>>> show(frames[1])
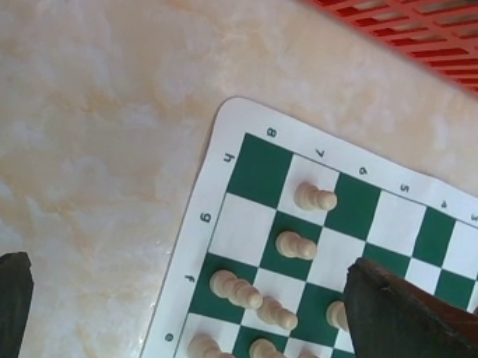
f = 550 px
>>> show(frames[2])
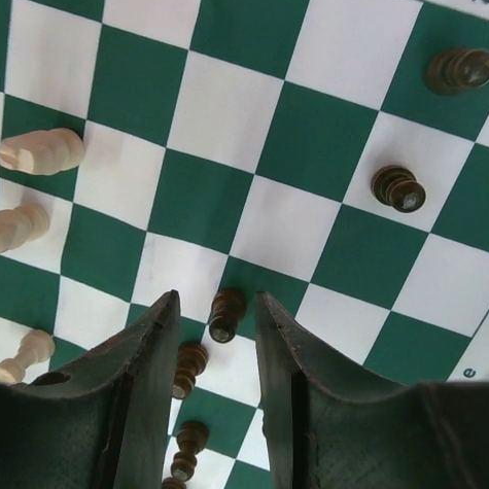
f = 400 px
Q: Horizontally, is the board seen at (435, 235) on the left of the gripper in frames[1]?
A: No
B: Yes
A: A
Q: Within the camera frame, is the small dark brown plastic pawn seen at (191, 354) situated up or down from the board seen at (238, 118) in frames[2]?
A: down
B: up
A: A
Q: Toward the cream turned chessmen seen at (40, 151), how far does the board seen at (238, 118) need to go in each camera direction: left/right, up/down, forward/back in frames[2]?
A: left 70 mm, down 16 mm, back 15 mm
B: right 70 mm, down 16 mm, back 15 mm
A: A
